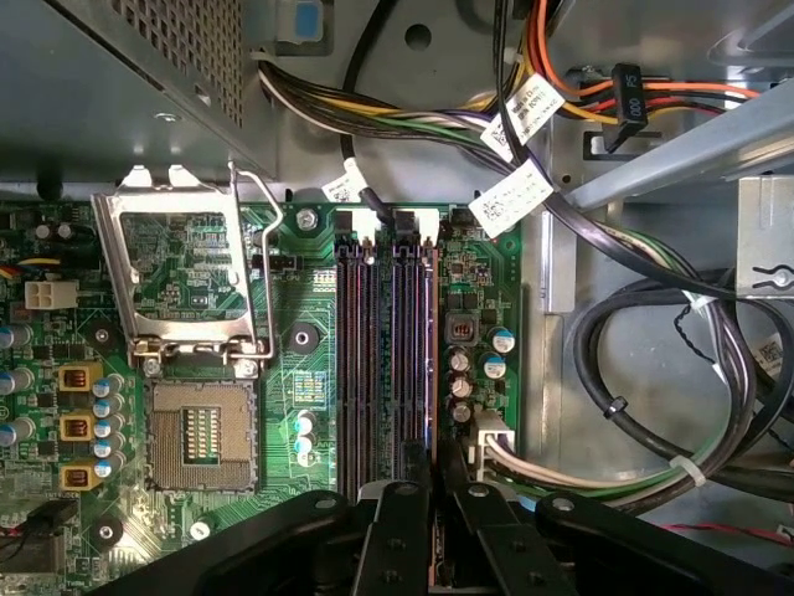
I'm curious how wide the open processor socket is. Tell me briefly.
I'd estimate 4.0 centimetres.

distance camera the motherboard
Tell me briefly.
Roughly 18.2 centimetres.

